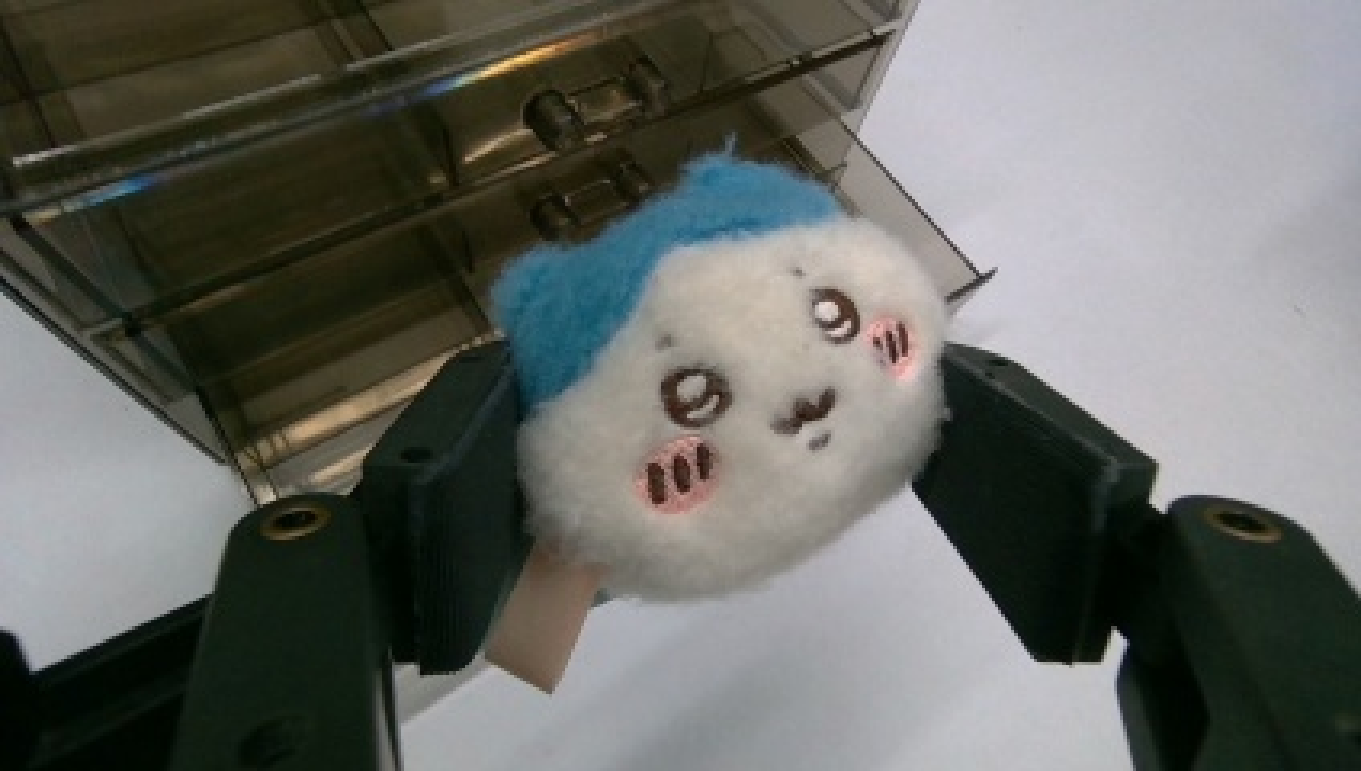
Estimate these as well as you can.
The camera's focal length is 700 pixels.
The small round white plush toy is at a depth of 8.3 cm.
From the image, the width of the small round white plush toy is estimated at 5.8 cm.
The small round white plush toy @ (723, 332) and the small pink tag @ (550, 602) are 4.1 cm apart.
